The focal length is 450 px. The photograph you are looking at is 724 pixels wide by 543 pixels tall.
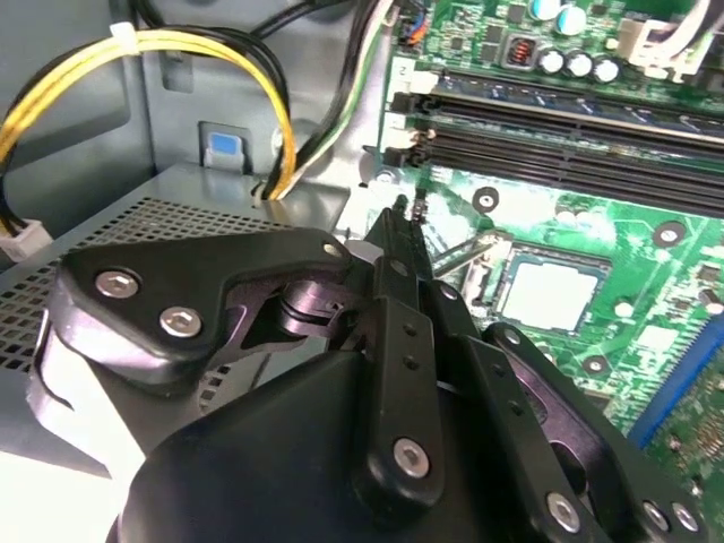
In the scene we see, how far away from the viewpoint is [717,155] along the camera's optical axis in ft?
0.52

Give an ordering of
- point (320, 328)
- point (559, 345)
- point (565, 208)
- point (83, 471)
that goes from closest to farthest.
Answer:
1. point (83, 471)
2. point (320, 328)
3. point (565, 208)
4. point (559, 345)

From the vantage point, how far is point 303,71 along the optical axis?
18.3cm

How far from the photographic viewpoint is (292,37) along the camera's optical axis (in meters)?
0.18

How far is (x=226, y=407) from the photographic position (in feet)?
0.22

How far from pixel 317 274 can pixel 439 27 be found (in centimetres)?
10.8

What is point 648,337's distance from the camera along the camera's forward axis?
0.683ft

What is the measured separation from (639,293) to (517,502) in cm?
16.8

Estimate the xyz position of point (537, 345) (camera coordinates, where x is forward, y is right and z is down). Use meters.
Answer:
(0.220, 0.087, 0.038)

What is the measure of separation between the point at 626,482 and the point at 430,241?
0.435 ft

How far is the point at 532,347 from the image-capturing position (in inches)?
4.71

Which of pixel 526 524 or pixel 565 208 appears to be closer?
pixel 526 524

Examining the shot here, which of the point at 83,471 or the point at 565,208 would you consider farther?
the point at 565,208

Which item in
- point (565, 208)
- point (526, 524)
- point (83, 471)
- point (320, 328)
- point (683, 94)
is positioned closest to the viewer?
point (526, 524)

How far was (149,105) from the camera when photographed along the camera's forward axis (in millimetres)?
203

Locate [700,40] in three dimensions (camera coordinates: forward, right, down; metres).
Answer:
(0.124, 0.095, -0.064)

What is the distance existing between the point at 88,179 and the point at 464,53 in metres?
0.16

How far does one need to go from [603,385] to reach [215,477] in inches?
8.95

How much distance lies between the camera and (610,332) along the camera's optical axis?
0.692ft

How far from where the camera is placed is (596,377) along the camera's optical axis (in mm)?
227

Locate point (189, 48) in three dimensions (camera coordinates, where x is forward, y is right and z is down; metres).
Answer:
(0.116, -0.045, -0.058)
